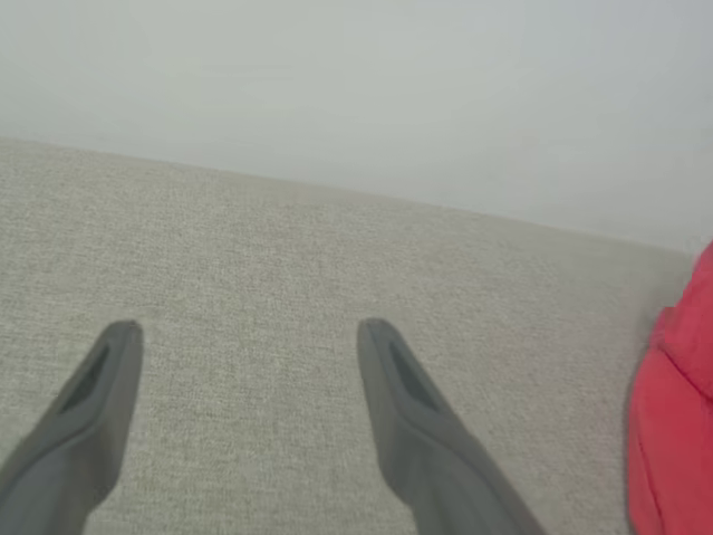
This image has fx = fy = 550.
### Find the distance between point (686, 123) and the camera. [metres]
0.618 m

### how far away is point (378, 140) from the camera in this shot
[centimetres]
56.2 cm

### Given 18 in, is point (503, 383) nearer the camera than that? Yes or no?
Yes

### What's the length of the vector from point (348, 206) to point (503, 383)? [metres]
0.174 m

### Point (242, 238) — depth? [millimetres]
302 mm

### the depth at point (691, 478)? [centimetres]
23.7 cm

